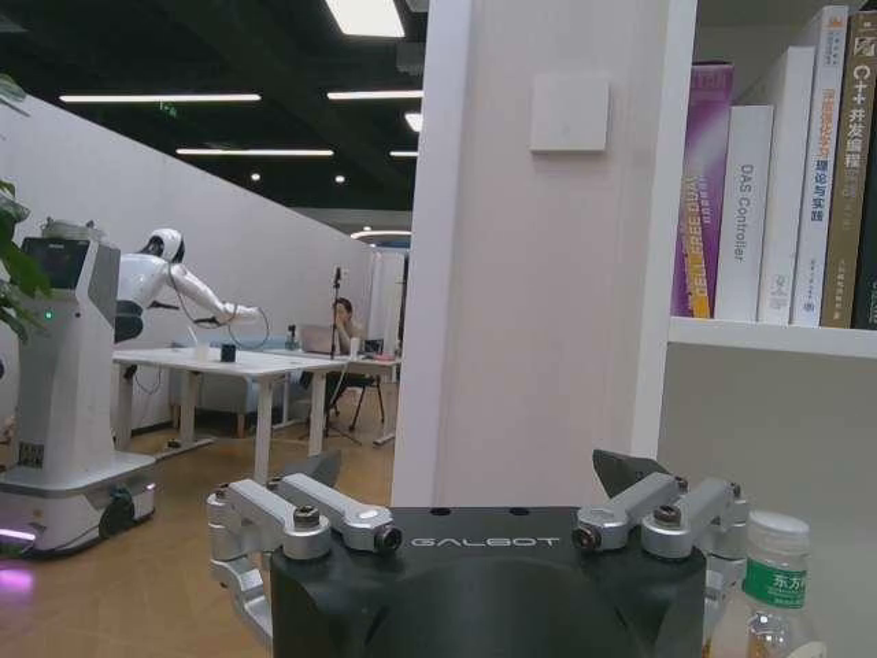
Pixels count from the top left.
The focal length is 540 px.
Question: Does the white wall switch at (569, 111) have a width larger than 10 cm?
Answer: no

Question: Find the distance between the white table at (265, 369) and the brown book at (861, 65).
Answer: 281.1 cm

